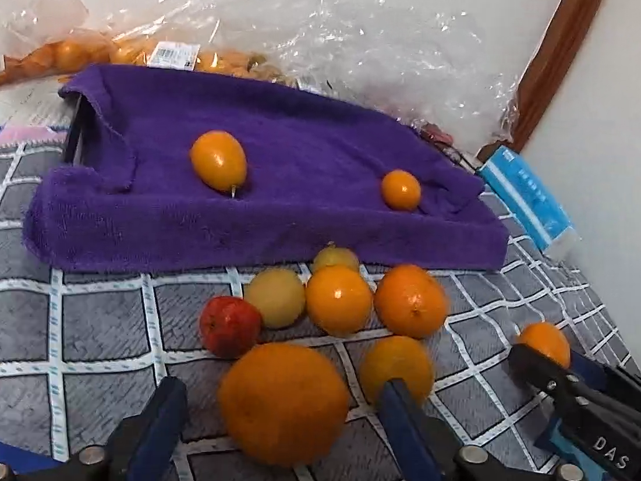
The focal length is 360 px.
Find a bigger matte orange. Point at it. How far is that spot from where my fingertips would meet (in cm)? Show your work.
Where the fingertips would meet: pixel (283, 384), depth ≈ 13.1 cm
Bigger matte orange: pixel (283, 403), depth ≈ 9.9 cm
Forward = object depth − fingertip depth = 9.9 − 13.1 = -3.2 cm
Right of the fingertips ≈ 0.0 cm
Down from the fingertips ≈ -0.3 cm
Distance = √(forward² + right² + down²) = √((-3.2)² + 0.0² + (-0.3)²) = 3.2 cm
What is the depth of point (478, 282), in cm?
25.5
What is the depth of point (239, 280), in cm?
17.0
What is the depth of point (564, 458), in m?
0.153
